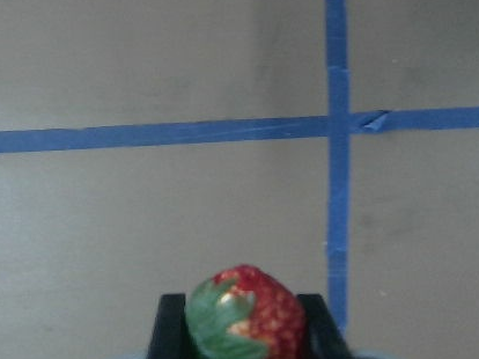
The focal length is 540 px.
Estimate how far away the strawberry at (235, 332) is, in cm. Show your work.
Real size ~ 2.8 cm
Opposite edges: (188, 335), (304, 329)
Size in pixels = sqrt((304 - 188)**2 + (335 - 329)**2) = 116 px
Distance from the camera = focal length * real size / size in pixels = 540 * 2.8 / 116 = 13.0 cm
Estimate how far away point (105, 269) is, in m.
0.254
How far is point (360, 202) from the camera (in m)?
0.256
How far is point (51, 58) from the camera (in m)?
0.235
